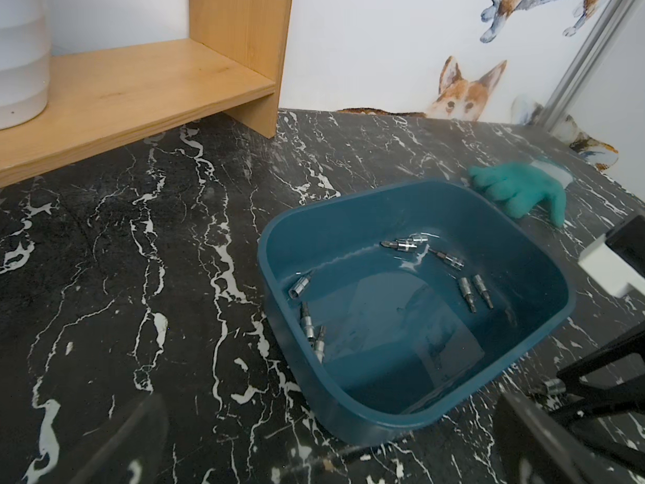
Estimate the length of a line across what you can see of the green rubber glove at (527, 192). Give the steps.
Real span: about 13.6 cm
Edges: (472, 182), (566, 200)
Span in the image = sqrt((566 - 472)^2 + (200 - 182)^2) = 96 px
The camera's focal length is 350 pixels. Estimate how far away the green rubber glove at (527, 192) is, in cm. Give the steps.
Distance = focal length * real span / span in the image = 350 * 13.6 / 96 = 49.6 cm
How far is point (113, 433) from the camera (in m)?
0.079
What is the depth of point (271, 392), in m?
0.238
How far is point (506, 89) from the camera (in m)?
0.718
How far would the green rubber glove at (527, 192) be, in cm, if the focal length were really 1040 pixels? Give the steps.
Distance = focal length * real span / span in the image = 1040 * 13.6 / 96 = 147.3 cm
